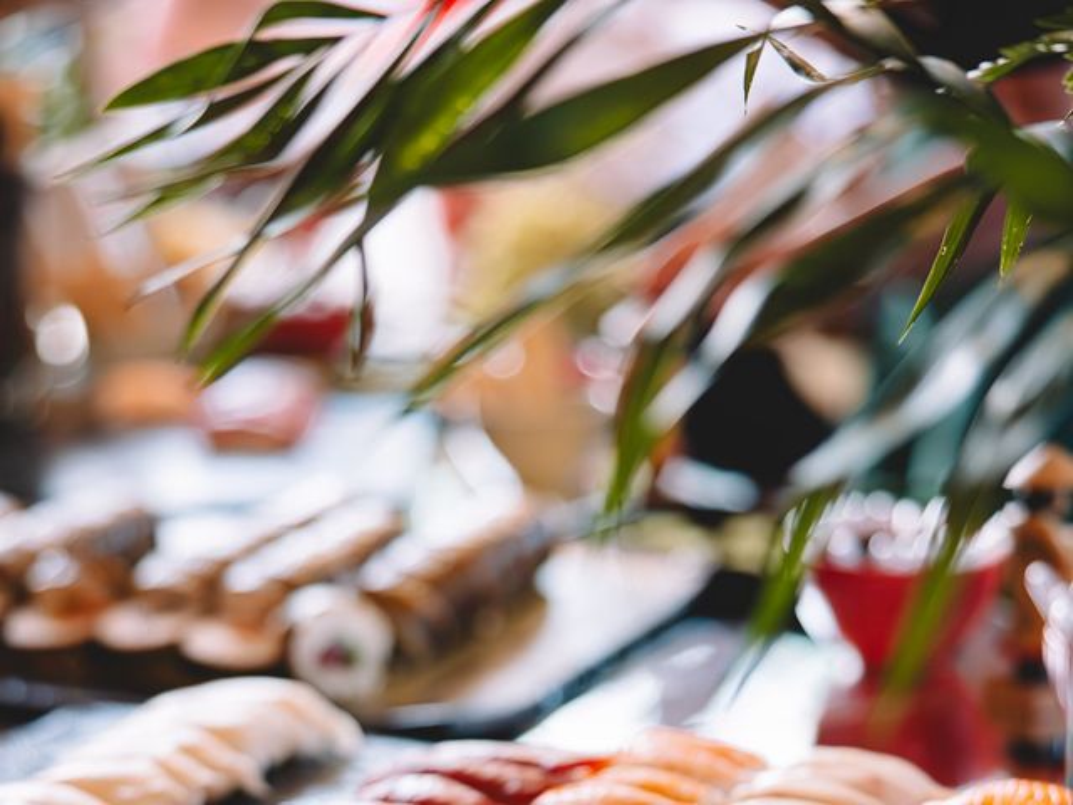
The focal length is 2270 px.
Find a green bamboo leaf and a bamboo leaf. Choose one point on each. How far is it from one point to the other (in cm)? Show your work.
Green bamboo leaf: at (584, 118), depth ≈ 55.9 cm
Bamboo leaf: at (307, 183), depth ≈ 63.3 cm
Difference across the image ≈ 7.6 cm
Depth difference = 63.3 − 55.9 = 7.4 cm
Distance = √(difference across the image² + depth difference²) = √(7.6² + 7.4²) = 10.6 cm
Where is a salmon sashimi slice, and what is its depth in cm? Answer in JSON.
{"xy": [698, 745], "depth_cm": 96.6}
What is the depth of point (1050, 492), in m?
1.12
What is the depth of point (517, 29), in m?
0.62
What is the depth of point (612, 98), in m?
0.56
